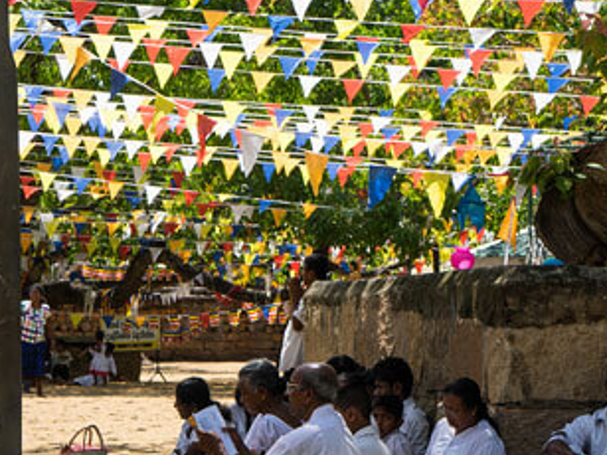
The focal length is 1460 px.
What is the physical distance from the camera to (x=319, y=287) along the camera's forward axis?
10.3m

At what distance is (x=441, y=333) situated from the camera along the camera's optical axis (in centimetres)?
841

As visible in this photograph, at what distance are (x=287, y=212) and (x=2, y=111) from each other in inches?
724

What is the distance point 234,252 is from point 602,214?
2708cm

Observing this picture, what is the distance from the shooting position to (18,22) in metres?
14.5

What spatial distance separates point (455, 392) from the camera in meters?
7.53

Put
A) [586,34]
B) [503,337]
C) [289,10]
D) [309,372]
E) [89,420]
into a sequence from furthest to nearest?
[289,10], [89,420], [586,34], [503,337], [309,372]

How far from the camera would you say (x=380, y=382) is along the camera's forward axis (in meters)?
8.22

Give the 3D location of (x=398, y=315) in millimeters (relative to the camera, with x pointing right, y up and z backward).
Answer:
(583, -540, -8916)

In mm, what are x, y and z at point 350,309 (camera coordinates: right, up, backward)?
(315, -544, -9635)

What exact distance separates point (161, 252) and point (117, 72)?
15.5 m

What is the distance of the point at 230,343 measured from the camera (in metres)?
38.8

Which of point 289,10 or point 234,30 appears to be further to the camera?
point 289,10

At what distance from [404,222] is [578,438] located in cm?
2109

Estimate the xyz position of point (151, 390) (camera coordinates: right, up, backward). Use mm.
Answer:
(-2445, -2623, -23440)

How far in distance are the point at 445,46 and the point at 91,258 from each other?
724 inches

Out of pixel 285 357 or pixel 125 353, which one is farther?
pixel 125 353

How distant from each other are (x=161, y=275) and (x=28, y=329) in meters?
19.2

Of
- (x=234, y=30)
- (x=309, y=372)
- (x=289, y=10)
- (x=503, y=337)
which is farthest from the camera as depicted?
(x=289, y=10)

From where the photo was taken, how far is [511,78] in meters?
14.1

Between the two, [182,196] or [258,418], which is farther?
[182,196]

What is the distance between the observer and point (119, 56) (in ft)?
44.9

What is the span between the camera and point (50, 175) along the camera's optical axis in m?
19.3
